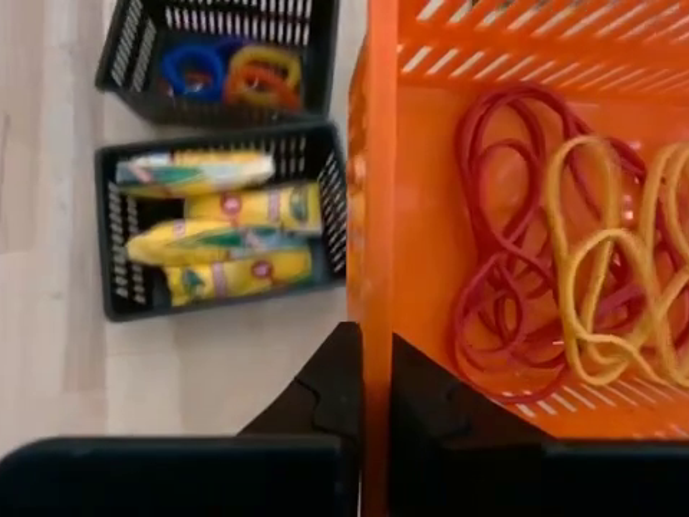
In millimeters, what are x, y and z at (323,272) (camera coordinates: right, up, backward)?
(-15, -9, -321)

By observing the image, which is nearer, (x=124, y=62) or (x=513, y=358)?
(x=513, y=358)

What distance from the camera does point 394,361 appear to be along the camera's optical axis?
0.274 feet

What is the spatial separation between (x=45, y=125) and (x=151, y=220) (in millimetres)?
119

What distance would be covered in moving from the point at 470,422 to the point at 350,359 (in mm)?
27

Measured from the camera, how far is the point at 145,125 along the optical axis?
346 millimetres

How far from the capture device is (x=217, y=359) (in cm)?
30.5

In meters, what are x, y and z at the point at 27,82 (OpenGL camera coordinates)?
(-0.245, 0.136, -0.342)

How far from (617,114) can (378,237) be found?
192mm

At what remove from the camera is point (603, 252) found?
7.84 inches

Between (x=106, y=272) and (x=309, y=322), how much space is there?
0.133m

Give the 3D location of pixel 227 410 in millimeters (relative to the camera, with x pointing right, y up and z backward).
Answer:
(-76, -98, -297)

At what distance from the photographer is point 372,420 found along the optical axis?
7.9 centimetres

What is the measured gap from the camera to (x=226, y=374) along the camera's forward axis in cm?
30.4

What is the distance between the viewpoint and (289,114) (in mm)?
307

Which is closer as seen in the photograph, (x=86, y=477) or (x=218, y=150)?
(x=86, y=477)

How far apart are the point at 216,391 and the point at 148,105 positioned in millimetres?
199

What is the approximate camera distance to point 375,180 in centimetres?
8.4

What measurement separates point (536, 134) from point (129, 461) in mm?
207

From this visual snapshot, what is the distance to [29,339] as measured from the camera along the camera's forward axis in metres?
0.290

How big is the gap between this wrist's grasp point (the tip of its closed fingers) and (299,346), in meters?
0.213

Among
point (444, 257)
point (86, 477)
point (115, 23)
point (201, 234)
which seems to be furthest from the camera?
point (115, 23)

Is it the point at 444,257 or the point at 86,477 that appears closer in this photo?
the point at 86,477

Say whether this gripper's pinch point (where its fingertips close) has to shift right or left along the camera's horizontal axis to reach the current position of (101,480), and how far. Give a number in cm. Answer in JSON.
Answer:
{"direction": "left", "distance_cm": 2.2}

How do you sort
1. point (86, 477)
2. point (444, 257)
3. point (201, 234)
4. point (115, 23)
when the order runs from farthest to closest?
point (115, 23)
point (201, 234)
point (444, 257)
point (86, 477)

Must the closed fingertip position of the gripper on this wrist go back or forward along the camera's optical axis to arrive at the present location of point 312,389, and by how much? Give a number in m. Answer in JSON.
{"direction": "back", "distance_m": 0.039}

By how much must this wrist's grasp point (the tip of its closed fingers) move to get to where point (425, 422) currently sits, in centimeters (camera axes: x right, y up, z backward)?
(0.8, -0.3, 4.6)
